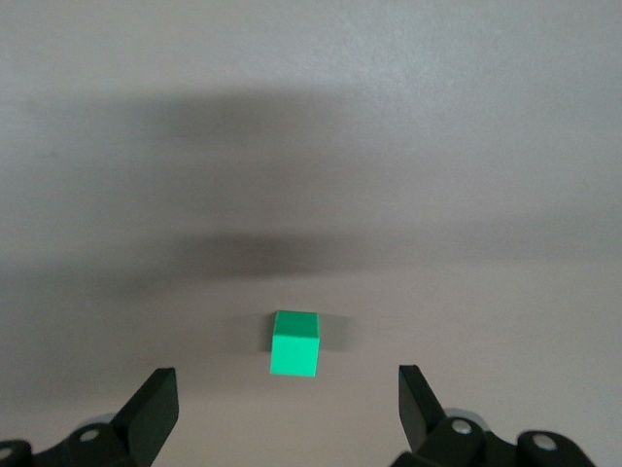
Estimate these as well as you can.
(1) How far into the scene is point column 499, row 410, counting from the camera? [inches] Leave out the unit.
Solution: 13.9
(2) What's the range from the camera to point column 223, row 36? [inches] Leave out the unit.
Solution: 9.6
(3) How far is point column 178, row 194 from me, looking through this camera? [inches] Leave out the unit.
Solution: 11.1
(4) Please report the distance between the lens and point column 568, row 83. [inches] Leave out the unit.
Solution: 10.1
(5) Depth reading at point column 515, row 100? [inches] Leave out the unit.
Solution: 10.2
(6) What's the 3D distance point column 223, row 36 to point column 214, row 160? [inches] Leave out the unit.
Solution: 3.2
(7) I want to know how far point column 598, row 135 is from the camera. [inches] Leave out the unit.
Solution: 10.5
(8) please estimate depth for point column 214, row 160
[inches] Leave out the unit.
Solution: 10.7
